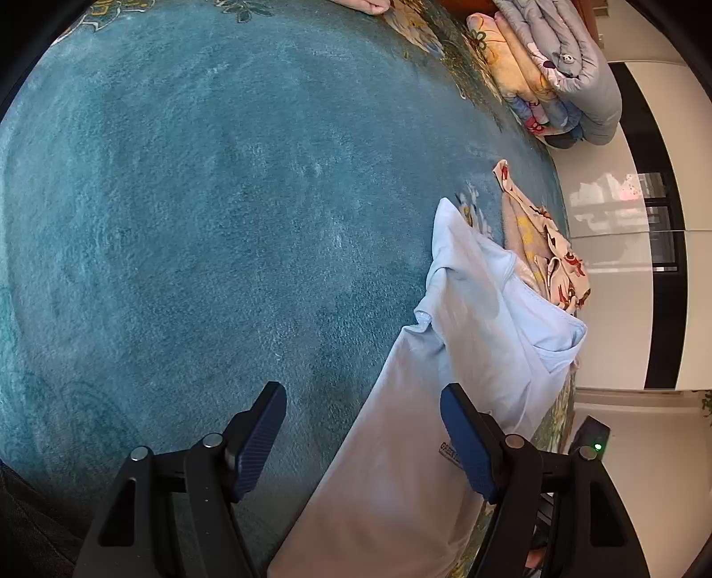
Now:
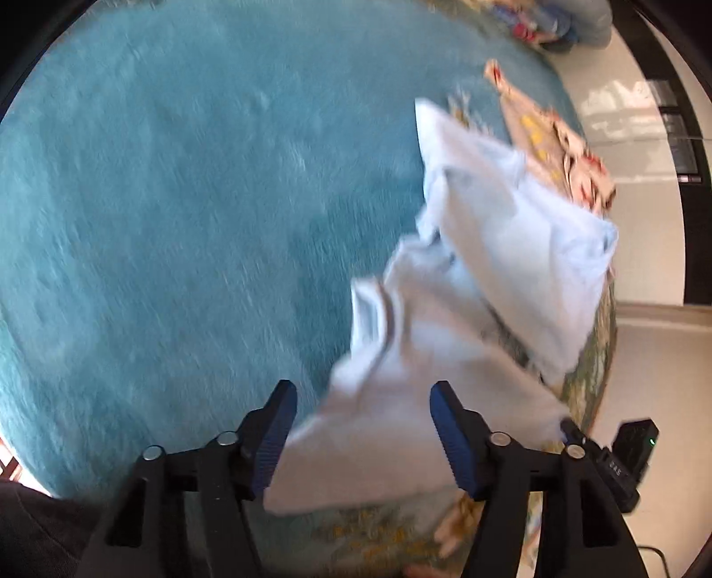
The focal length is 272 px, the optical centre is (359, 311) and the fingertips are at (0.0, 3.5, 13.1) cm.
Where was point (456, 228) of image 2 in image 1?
[446, 320]
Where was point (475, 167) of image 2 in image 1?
[471, 265]
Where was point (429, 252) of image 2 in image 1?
[423, 339]
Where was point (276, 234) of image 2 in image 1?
[308, 301]
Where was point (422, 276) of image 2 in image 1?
[416, 360]
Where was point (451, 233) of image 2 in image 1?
[442, 324]
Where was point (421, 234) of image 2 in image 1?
[418, 321]
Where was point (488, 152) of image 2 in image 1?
[484, 251]
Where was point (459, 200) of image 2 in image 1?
[453, 294]
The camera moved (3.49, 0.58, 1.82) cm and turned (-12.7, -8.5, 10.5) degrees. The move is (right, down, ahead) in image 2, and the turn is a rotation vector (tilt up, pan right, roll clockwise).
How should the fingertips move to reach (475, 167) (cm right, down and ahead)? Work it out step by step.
Match in image 1: (471, 265)
Lens distortion: too large to triangulate
Depth by eye ≈ 19.9 cm
Right of the camera ≈ 10.1 cm
Down from the camera ≈ -12.7 cm
From the fingertips = (right, down, depth) - fingertips = (10.1, -12.7, 19.9) - (0.0, 3.5, 13.1) = (10.1, -16.2, 6.8) cm
Between the fingers? no
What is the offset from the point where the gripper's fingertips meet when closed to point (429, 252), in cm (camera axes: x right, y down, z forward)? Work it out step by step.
Match in image 1: (423, 339)
Lens distortion: small
Without the rotation = (423, 339) rotated by (12.7, 8.5, -10.5) degrees = (467, 262)
Shift in x = 467 - 429 = 38 px
Pixels from centre = 467 - 359 = 108 px
Depth = (focal length · move right - pixels from centre · move ahead) / shift = (272 · 3.49 - 108 · 1.82) / 38 = (949.28 - 196.56) / 38 = 752.72 / 38 = 19.8 cm
Right of the camera ≈ 5.3 cm
Down from the camera ≈ -4.5 cm
From the fingertips = (right, down, depth) - fingertips = (5.3, -4.5, 19.8) - (0.0, 3.5, 13.1) = (5.3, -8.0, 6.7) cm
Between the fingers? no
